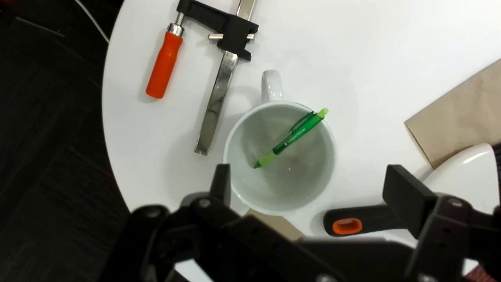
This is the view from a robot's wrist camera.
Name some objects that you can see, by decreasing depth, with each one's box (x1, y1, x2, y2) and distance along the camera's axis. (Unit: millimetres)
- brown paper bag: [405, 60, 501, 168], 381 mm
- white mug: [223, 70, 337, 215], 352 mm
- green pen: [254, 108, 328, 168], 300 mm

